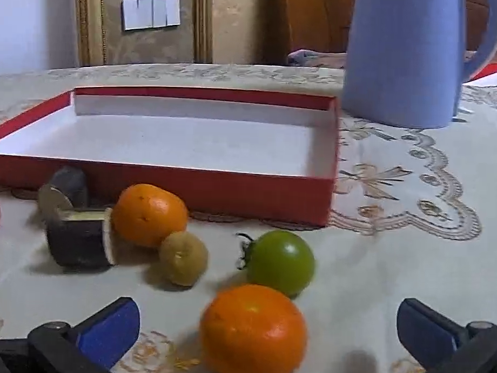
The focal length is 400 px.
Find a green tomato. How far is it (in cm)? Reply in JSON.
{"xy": [279, 261], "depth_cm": 18.7}
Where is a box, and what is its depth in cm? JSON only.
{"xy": [257, 154], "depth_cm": 34.7}
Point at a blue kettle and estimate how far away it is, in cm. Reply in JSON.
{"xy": [408, 68], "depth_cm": 42.2}
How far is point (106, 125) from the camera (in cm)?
41.3
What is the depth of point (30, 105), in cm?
51.4
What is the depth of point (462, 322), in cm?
17.8
